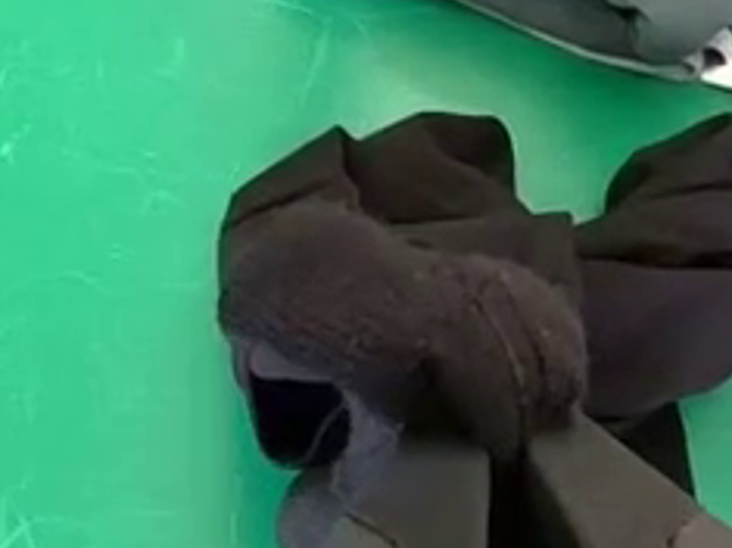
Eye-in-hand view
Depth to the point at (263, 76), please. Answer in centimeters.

58.8 cm

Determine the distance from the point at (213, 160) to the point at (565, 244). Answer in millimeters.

214 mm

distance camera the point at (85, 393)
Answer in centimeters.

47.0 cm

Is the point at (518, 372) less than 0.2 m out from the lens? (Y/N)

Y

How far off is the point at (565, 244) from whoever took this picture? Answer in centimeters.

42.7 cm

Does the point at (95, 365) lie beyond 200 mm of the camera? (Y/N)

Y

